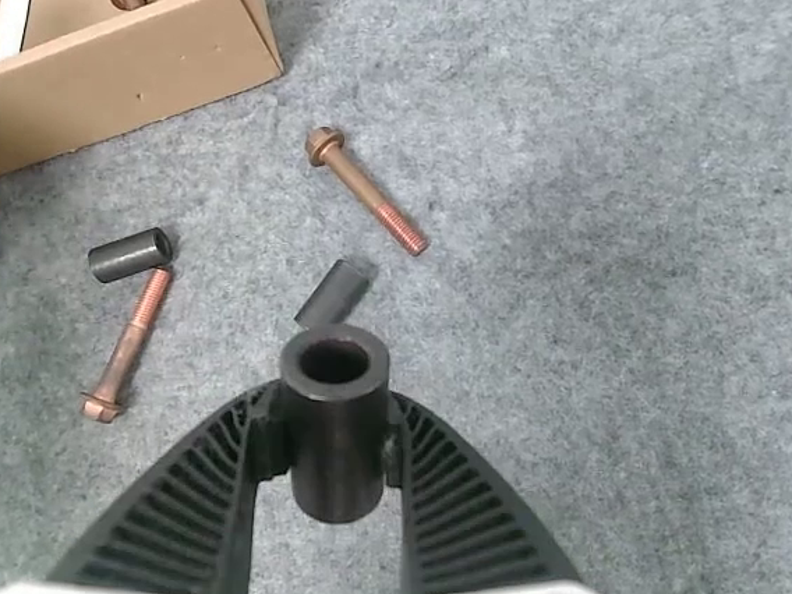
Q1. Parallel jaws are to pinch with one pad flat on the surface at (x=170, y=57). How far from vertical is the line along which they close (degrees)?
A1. approx. 89°

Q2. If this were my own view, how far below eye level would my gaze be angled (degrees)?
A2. approx. 75°

